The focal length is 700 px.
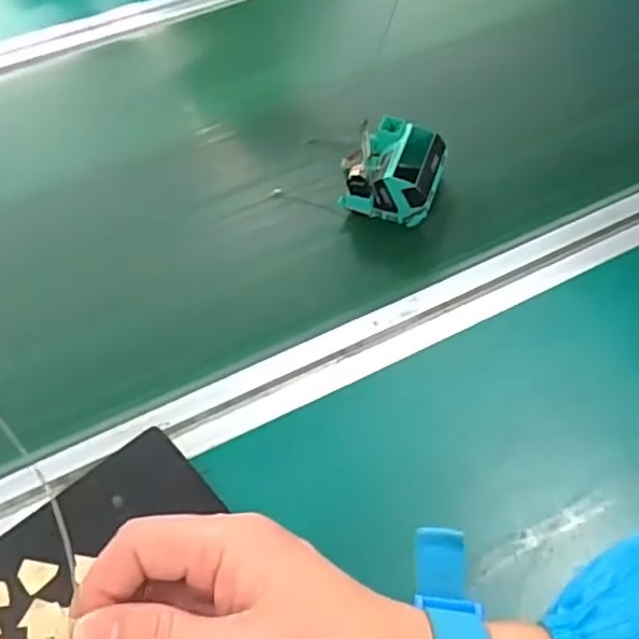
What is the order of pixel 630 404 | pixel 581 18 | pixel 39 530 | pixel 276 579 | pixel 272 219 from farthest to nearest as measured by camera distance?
pixel 581 18 > pixel 272 219 > pixel 630 404 > pixel 39 530 > pixel 276 579

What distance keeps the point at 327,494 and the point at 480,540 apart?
0.302 feet

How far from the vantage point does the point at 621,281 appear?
453mm

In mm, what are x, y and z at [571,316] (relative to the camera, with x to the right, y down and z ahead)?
(161, -2, 448)

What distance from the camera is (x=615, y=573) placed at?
25.2 cm

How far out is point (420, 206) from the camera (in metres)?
0.477

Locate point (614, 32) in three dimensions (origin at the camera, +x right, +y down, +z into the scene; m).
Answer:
(0.303, -0.294, 0.722)

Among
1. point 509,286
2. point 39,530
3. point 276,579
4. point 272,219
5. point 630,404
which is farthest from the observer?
point 272,219

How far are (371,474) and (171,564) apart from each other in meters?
0.191

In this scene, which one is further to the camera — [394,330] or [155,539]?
[394,330]

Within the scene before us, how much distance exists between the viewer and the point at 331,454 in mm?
408

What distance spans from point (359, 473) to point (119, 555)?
19.2 centimetres

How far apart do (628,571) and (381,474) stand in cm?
18.1

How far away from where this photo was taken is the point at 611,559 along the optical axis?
26.0 centimetres

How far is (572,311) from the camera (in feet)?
1.473

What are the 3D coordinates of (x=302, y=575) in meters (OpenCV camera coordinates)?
(-0.006, 0.086, 0.232)

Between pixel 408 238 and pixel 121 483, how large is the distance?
251mm

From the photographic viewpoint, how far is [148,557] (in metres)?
0.242

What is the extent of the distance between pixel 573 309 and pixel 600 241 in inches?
2.40

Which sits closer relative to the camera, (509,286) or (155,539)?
(155,539)

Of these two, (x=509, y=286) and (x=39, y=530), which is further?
(x=509, y=286)

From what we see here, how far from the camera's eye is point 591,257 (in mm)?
470

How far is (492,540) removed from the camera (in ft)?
1.301
